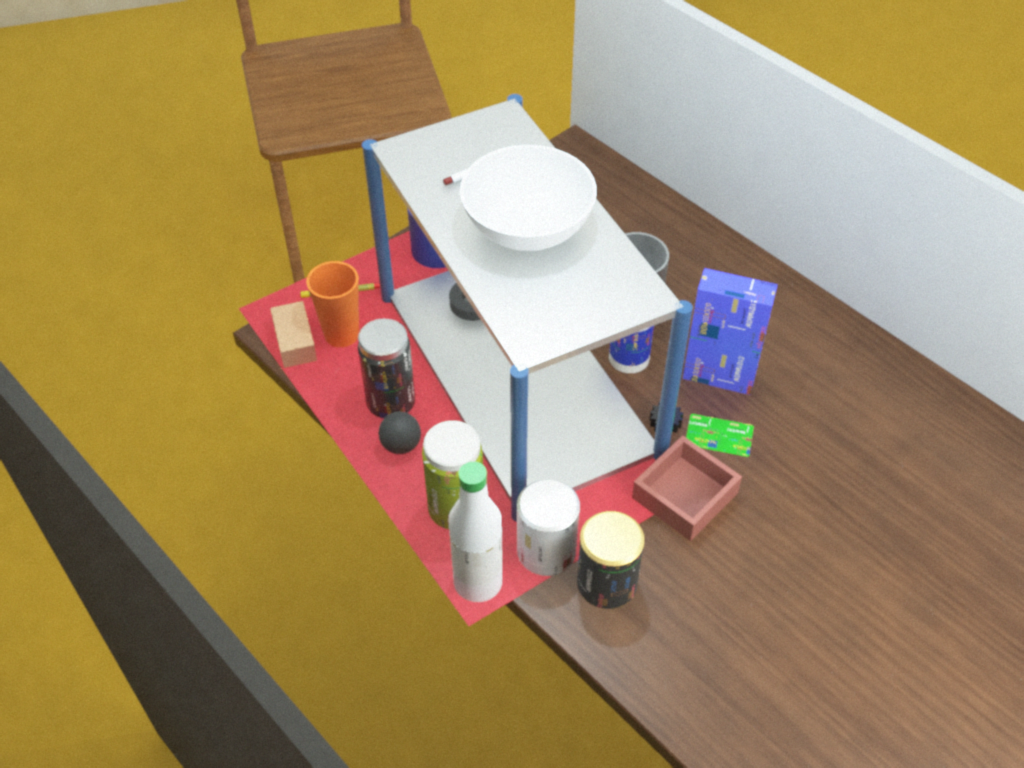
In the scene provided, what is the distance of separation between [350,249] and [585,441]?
165.0 cm

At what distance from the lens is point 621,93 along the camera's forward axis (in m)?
1.90

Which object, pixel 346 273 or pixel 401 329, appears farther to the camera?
pixel 346 273

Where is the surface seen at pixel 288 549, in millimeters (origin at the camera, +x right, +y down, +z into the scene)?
(-473, 350, 2528)

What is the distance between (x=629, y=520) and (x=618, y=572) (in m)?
0.06

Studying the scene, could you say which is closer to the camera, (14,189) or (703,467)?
(703,467)

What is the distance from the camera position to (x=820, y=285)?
1.79 m

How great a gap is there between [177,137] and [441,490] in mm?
2279

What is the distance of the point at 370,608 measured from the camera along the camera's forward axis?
2439mm

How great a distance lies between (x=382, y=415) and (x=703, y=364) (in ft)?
1.46

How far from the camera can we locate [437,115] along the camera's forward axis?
8.918 feet

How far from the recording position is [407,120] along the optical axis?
2707mm

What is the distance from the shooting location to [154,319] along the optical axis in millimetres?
2946

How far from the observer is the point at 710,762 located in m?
1.33

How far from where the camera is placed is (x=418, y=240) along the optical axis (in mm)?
1780

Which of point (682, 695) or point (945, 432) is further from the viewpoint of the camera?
point (945, 432)

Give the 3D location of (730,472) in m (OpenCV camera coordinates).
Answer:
(0.279, 0.113, 1.528)
